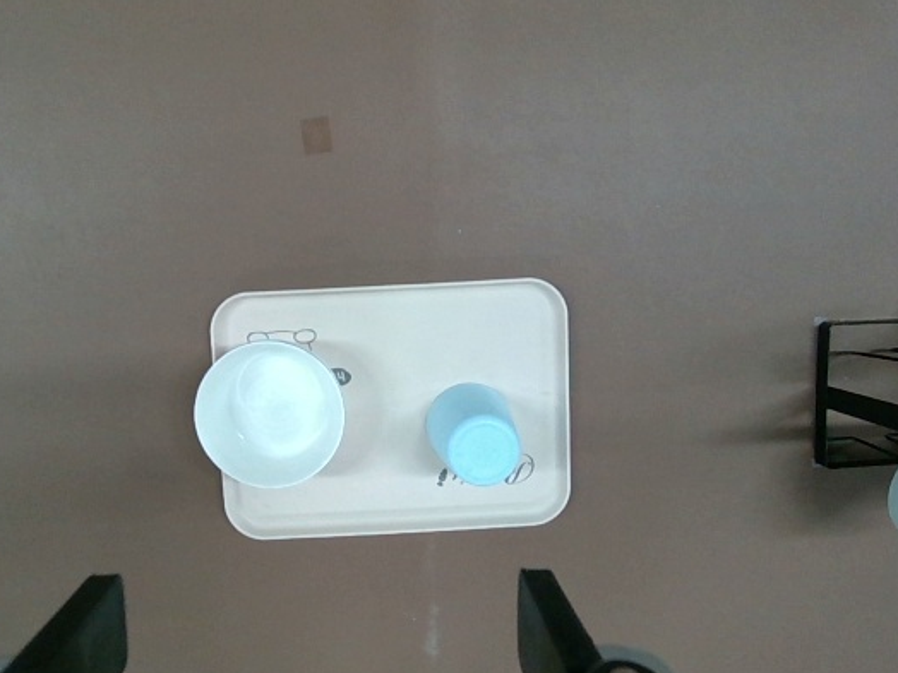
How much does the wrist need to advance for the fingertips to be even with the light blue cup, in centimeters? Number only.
33
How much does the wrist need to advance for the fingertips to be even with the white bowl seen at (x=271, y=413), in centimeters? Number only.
40
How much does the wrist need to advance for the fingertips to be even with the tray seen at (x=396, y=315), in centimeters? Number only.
41
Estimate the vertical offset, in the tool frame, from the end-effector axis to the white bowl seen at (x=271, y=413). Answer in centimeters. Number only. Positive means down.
4
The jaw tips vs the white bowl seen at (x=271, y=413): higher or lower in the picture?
Lower.
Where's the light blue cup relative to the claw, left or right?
right
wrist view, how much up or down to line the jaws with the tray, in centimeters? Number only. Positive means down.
-4
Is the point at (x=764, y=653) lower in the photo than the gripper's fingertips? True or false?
True.
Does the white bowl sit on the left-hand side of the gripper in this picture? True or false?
True.
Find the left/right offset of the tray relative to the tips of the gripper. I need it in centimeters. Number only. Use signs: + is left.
-4
